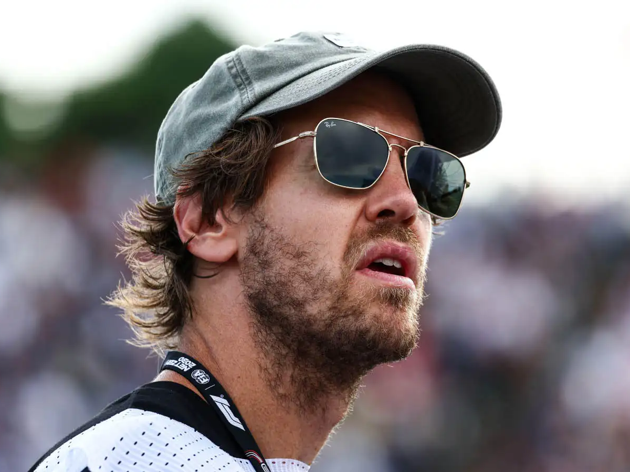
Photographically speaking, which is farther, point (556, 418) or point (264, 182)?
point (556, 418)

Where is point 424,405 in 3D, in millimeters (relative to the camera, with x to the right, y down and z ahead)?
(1063, 1644, 16464)

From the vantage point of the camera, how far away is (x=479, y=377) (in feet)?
53.9

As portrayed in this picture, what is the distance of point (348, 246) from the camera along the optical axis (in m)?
5.10

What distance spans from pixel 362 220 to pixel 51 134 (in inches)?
822

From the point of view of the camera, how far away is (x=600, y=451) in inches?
594

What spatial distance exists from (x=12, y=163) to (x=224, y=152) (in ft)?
59.0

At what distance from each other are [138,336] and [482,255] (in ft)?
33.8

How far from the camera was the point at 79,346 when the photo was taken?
18.7 meters

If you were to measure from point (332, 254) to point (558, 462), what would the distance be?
10796 millimetres

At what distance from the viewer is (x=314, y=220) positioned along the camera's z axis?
5.14 meters

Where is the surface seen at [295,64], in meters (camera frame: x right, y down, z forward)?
(-0.06, -0.55, 5.46)

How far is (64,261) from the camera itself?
19194 mm

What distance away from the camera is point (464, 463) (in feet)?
53.0

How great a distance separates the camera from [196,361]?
4935 mm

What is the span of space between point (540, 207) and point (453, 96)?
11390 millimetres

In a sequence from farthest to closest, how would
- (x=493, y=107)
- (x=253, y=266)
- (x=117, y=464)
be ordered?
(x=493, y=107) > (x=253, y=266) > (x=117, y=464)

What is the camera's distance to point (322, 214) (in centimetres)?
514

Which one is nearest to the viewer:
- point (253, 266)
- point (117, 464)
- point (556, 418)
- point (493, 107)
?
point (117, 464)

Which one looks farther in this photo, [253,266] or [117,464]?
[253,266]

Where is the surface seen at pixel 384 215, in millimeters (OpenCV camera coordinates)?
(216, -63, 5305)

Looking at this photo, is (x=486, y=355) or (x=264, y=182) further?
(x=486, y=355)

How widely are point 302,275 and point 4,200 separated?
16.2 m
